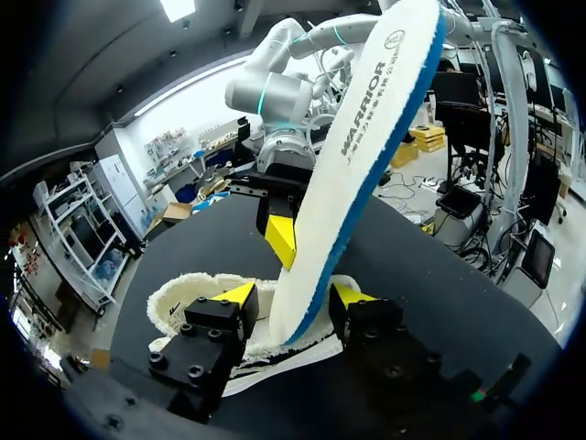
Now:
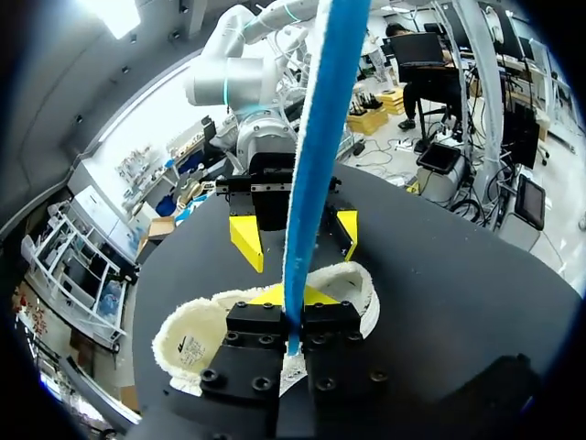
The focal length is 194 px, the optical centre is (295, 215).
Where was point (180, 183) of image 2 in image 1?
[205, 175]
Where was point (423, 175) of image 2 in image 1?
[440, 216]
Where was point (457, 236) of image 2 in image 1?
[451, 273]
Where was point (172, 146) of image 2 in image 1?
[204, 138]
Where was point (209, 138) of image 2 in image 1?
[241, 139]
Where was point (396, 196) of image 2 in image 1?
[403, 228]
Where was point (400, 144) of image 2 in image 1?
[425, 182]
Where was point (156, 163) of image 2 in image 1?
[185, 150]
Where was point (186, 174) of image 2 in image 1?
[213, 168]
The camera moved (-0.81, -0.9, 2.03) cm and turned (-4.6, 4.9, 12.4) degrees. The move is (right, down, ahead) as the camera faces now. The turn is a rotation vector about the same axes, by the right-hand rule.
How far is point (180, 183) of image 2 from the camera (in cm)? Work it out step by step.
Match in image 1: (205, 175)
Lens distortion: too large to triangulate
Depth ≈ 119.8 cm
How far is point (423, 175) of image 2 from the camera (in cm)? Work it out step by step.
Match in image 1: (440, 216)
Lens distortion: too large to triangulate
Depth ≈ 83.8 cm
